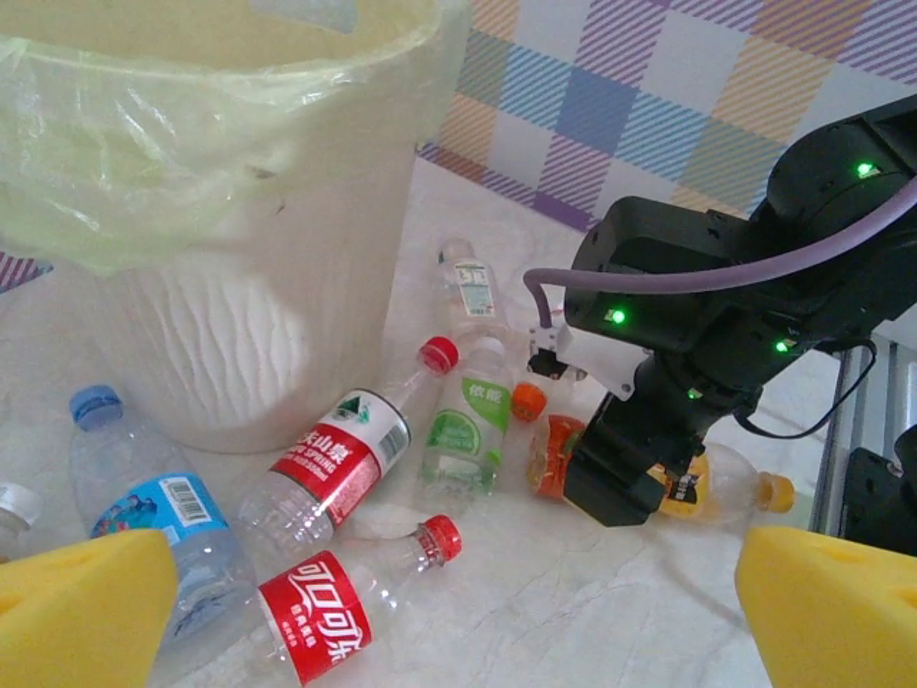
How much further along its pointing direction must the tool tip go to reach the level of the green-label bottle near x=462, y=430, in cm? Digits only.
27.8

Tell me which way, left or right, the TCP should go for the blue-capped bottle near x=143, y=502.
left

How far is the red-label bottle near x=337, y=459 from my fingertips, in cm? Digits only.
29.9

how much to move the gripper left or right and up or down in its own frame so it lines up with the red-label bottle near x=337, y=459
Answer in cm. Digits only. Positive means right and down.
(-7.6, 16.3)

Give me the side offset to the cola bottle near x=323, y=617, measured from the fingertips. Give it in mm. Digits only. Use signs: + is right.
-71

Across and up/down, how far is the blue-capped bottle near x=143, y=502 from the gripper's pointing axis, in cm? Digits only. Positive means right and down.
(-18.2, 15.7)

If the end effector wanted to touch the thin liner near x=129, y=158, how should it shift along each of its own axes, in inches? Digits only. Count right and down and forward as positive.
(-5.3, -1.6, 6.9)

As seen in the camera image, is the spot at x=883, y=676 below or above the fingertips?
below

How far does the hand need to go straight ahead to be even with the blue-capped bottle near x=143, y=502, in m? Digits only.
0.190

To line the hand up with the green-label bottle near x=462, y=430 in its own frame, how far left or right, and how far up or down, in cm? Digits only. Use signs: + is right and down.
(0.9, 16.6)

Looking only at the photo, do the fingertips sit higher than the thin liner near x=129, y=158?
no

